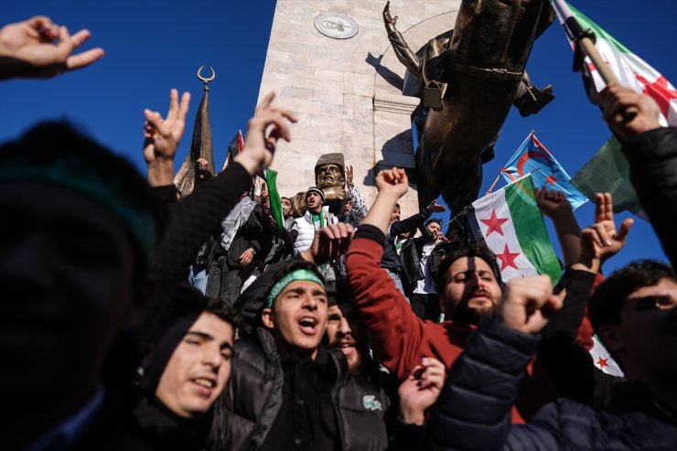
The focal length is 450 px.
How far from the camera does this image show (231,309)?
200 centimetres

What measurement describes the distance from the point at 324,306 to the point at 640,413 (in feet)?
4.53

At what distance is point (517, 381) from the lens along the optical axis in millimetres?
1251

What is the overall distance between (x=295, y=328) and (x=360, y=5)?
29.8 feet

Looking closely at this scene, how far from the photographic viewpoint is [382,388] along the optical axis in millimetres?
2301

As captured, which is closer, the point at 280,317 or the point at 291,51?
the point at 280,317

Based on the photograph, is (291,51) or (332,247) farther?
(291,51)

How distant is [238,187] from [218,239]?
3.63 metres

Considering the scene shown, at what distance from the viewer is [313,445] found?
180cm

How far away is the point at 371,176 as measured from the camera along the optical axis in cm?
765

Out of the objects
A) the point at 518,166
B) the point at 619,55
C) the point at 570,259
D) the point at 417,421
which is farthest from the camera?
the point at 518,166

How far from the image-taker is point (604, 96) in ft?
5.48

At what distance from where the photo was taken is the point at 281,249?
5301 mm

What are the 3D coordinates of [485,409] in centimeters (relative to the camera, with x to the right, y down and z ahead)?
(40, 50, 122)

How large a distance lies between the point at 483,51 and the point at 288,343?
456cm

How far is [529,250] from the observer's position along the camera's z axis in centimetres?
425

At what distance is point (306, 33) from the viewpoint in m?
8.84

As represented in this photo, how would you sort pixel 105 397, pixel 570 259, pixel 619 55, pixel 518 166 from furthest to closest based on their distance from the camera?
pixel 518 166, pixel 619 55, pixel 570 259, pixel 105 397

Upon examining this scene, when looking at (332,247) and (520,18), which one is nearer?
(332,247)

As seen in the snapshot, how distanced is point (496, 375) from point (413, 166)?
6.92 metres

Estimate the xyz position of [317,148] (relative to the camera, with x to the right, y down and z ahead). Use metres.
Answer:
(-0.37, -1.32, 7.66)

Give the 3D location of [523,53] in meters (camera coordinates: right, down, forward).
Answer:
(2.24, -2.08, 5.39)

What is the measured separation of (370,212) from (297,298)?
588 mm
